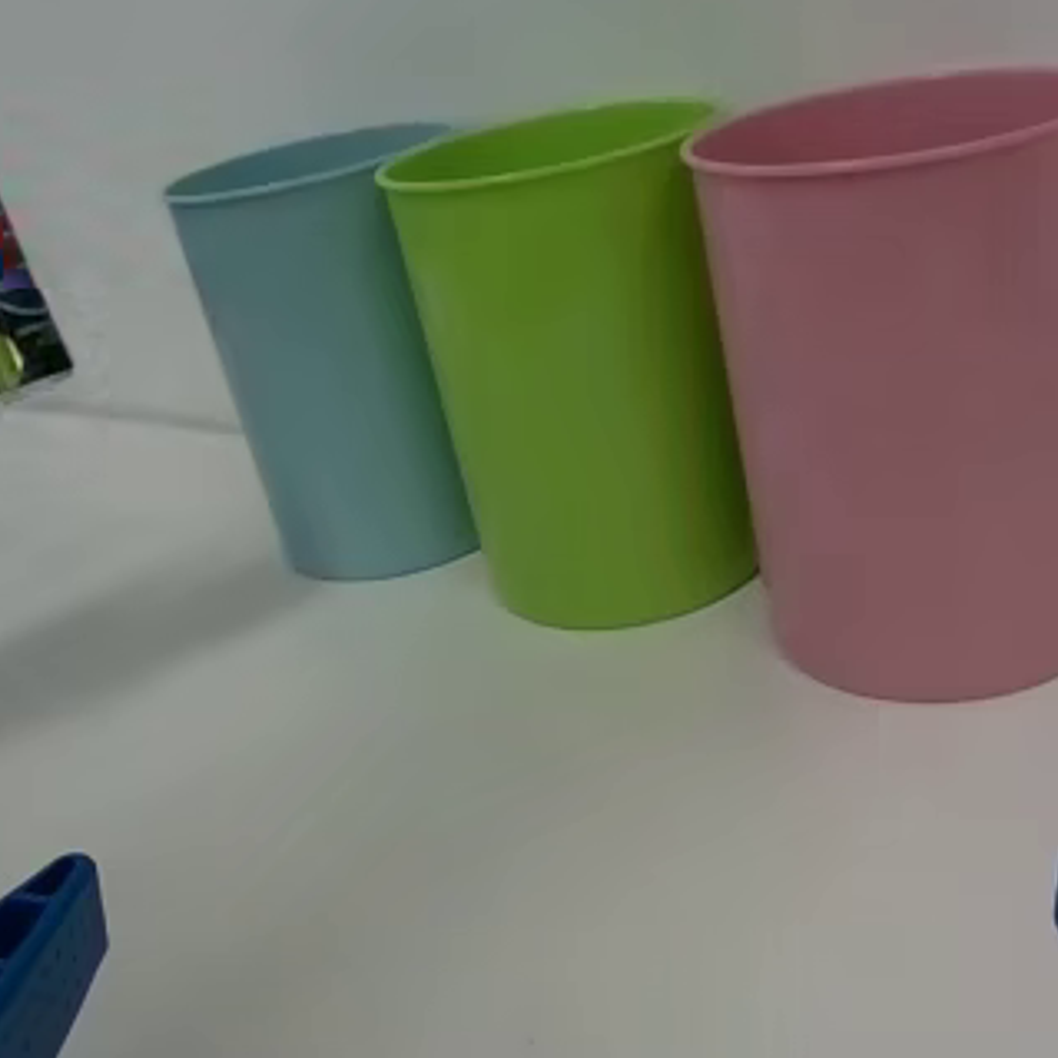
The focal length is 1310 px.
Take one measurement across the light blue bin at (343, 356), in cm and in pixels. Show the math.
True size: about 25.2 cm
Edges: (306, 140), (335, 580)
Size in the image = sqrt((335 - 306)^2 + (580 - 140)^2) = 441 px
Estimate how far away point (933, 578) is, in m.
0.485
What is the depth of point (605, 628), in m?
0.618
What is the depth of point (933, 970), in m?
0.396
